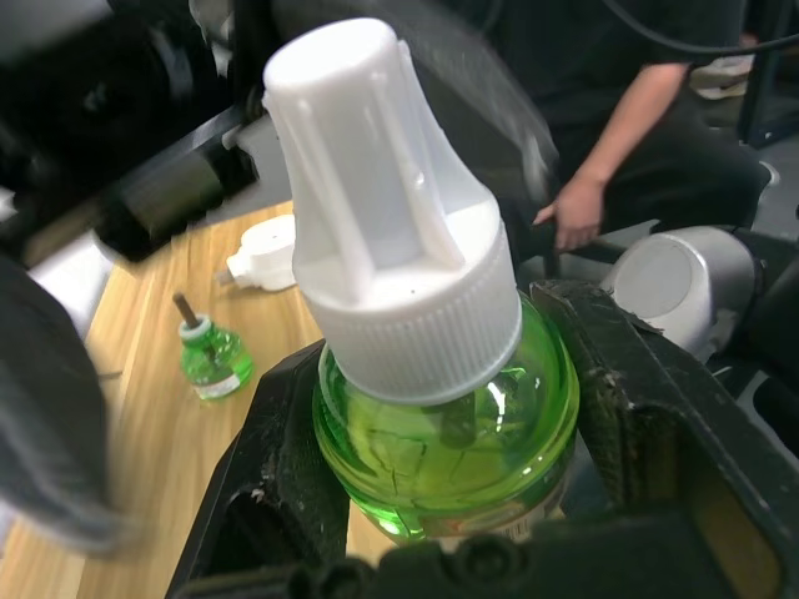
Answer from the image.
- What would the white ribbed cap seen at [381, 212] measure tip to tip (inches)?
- 2.0 in
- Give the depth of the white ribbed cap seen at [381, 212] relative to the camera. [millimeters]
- 57 mm
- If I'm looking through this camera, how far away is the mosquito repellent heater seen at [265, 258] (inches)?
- 16.4 in
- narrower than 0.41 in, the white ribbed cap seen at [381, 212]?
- No
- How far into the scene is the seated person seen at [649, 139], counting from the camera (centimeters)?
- 88.5 cm
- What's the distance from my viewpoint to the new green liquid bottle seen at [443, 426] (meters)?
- 0.066 m
